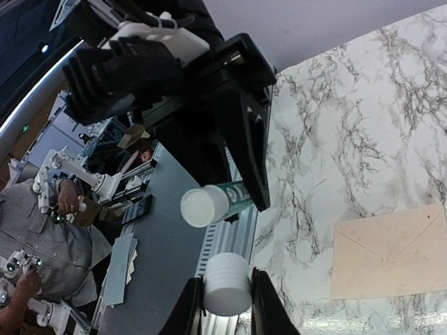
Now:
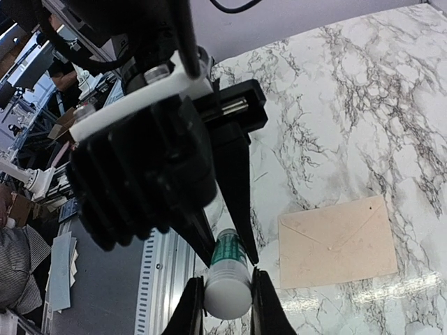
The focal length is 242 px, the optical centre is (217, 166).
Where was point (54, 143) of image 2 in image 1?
[123, 152]
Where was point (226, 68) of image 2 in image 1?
[288, 77]
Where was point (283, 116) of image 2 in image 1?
[343, 122]
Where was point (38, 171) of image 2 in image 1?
[105, 176]
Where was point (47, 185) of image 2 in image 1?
[113, 189]
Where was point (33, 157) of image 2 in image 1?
[102, 164]
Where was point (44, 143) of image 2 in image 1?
[113, 152]
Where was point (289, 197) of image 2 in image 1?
[347, 204]
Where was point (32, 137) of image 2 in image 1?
[102, 146]
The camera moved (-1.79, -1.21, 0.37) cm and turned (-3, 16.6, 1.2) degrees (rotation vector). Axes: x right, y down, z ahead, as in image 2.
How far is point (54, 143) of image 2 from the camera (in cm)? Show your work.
Match in image 1: (123, 152)
Lens distortion: too large to triangulate
Depth ≈ 280.9 cm
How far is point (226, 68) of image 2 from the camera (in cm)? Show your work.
Match in image 1: (288, 77)
Lens distortion: too large to triangulate
Depth ≈ 63.8 cm
